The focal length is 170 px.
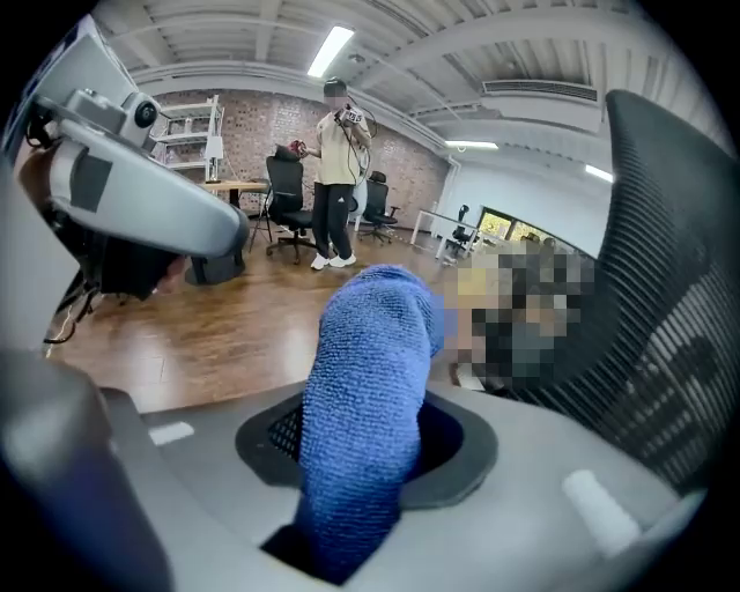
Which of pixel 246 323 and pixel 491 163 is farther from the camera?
pixel 491 163

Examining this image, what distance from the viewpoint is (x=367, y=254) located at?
2.370 m

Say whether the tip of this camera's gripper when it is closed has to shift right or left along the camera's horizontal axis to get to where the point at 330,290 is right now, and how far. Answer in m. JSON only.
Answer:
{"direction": "left", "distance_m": 0.288}

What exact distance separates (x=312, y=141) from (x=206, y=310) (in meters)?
3.348

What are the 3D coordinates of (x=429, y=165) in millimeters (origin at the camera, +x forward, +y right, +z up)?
(4030, 1752, 3432)

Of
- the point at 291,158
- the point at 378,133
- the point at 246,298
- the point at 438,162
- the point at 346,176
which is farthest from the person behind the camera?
the point at 438,162

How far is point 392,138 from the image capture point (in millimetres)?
3189

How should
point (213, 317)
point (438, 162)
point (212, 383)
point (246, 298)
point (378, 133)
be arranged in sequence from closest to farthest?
point (212, 383) → point (213, 317) → point (246, 298) → point (378, 133) → point (438, 162)

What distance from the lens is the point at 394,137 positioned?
3194mm

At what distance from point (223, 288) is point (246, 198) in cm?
247.3

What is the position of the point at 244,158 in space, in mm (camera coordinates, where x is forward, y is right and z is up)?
(2197, -2065, 2260)

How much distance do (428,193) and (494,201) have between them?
1.830m

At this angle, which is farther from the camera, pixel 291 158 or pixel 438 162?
pixel 438 162

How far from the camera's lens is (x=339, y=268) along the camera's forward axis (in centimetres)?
182.4

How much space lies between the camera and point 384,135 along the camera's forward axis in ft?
10.107

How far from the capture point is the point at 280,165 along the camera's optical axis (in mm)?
1461

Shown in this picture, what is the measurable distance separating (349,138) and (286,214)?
944 mm

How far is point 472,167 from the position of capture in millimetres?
3746

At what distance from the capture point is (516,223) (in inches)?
131.33

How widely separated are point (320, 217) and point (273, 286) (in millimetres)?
767

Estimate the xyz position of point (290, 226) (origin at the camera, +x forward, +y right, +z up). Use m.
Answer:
(1.668, -0.772, 0.674)

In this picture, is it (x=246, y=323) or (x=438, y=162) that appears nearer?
(x=246, y=323)

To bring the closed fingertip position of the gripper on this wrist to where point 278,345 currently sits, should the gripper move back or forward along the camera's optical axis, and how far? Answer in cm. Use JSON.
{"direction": "forward", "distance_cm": 76.9}

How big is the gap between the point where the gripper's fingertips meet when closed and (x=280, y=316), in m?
1.104

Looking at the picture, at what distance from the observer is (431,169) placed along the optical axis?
13.544 ft

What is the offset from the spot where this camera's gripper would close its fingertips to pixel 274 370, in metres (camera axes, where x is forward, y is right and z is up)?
(0.643, -0.433, -0.332)

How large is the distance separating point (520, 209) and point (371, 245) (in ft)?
12.338
